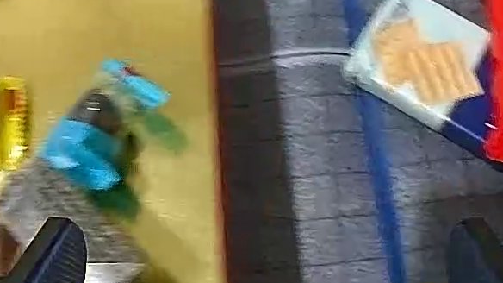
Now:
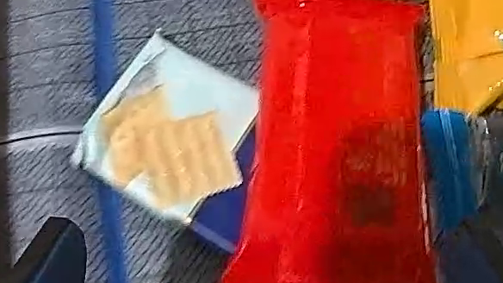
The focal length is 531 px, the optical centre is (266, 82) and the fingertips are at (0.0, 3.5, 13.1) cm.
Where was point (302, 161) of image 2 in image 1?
out of view
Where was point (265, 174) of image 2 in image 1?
out of view
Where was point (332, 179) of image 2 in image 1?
out of view
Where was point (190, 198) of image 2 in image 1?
[446, 101]
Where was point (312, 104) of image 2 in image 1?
out of view
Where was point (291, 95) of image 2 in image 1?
out of view
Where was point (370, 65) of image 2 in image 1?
out of view
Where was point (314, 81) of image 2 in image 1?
out of view
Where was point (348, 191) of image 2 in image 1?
out of view
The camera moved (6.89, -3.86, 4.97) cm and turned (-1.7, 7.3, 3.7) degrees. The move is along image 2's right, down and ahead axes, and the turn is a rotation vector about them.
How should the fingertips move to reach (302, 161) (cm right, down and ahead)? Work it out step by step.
In image 1: out of view, so can't triangulate
Depth by eye ≈ 15.2 cm
Right of the camera = (x - centre x) · depth / focal length = (302 - 266) · 15.2 / 531 = 1.0 cm
Down from the camera = (y - centre y) · depth / focal length = (161 - 82) · 15.2 / 531 = 2.3 cm
From the fingertips = (right, down, depth) - fingertips = (1.0, 2.3, 15.2) - (0.0, 3.5, 13.1) = (1.0, -1.2, 2.1) cm
Is that point where the fingertips would close? no
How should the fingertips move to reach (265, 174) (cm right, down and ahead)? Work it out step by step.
In image 1: out of view, so can't triangulate
Depth by eye ≈ 15.0 cm
Right of the camera = (x - centre x) · depth / focal length = (265 - 266) · 15.0 / 531 = 0.0 cm
Down from the camera = (y - centre y) · depth / focal length = (174 - 82) · 15.0 / 531 = 2.6 cm
From the fingertips = (right, down, depth) - fingertips = (0.0, 2.6, 15.0) - (0.0, 3.5, 13.1) = (0.0, -0.9, 1.9) cm
Is that point where the fingertips would close? no
